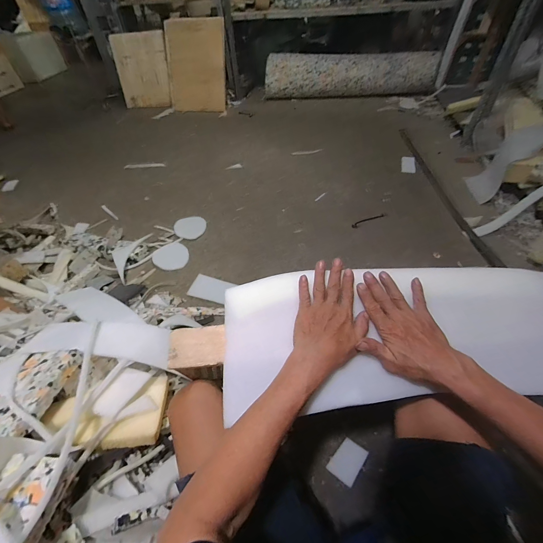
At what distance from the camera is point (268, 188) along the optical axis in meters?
1.519

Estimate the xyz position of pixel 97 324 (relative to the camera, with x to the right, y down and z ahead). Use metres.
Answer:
(-0.488, 0.149, 0.771)

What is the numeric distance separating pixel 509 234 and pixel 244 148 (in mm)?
1588

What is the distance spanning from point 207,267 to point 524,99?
170.6 cm

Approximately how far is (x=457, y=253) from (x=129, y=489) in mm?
1405

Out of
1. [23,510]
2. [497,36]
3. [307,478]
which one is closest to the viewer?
[23,510]

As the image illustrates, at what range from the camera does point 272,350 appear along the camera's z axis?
1.402 ft

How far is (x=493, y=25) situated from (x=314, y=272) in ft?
7.925

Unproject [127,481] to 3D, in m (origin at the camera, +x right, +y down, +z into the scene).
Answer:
(-0.328, 0.480, 0.629)

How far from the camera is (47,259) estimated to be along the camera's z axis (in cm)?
124.5

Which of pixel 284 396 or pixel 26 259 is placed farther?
pixel 26 259

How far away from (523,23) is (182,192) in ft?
6.156

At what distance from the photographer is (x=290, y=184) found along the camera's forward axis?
1.521 metres

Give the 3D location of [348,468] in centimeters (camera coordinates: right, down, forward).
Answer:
(19.2, 48.8, 68.3)

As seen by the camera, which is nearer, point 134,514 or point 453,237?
point 134,514

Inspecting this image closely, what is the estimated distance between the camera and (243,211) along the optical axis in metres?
1.424

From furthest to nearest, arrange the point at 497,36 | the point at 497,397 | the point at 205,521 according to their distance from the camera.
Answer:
the point at 497,36, the point at 497,397, the point at 205,521

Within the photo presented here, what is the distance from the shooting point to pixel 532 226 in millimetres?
1221

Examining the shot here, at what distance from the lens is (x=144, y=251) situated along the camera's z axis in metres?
1.238

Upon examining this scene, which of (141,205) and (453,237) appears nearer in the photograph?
(453,237)

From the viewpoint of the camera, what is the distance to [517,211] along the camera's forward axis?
1.145 meters

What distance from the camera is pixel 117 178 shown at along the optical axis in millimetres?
1783

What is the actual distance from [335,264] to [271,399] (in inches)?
9.11
